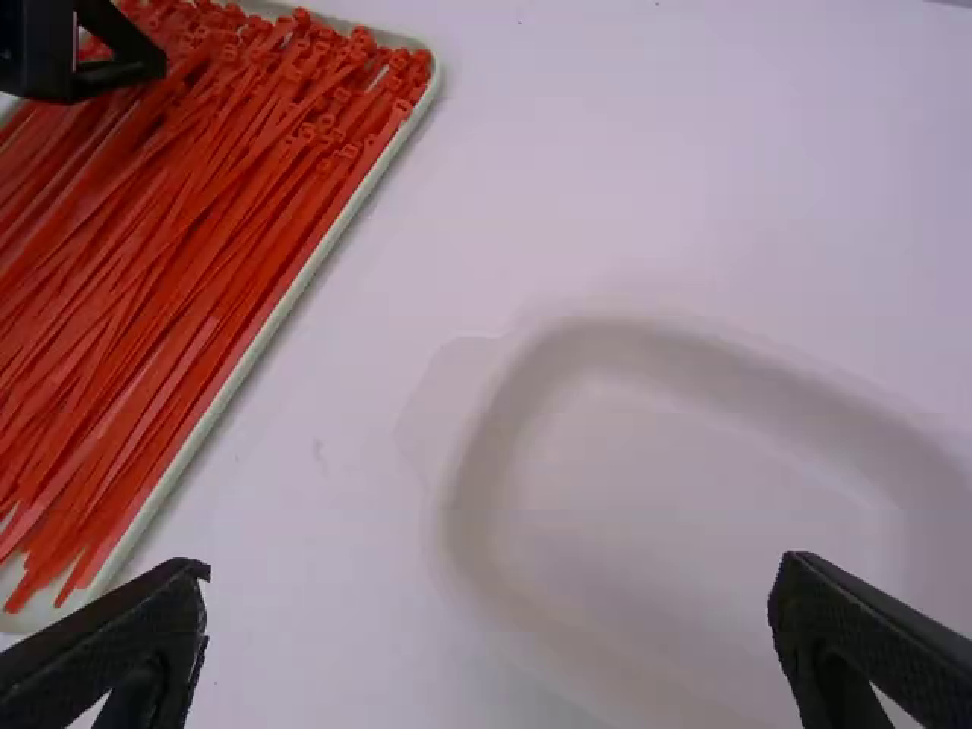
How far forward is the tray near <38, 614>, measured from the fingertips along where the gripper points? (in m) Round it. -> 0.12
Say the move that gets the fingers lined up with the tray near <38, 614>. (in m) Round it. -> 0.20 to the left, then 0.14 down
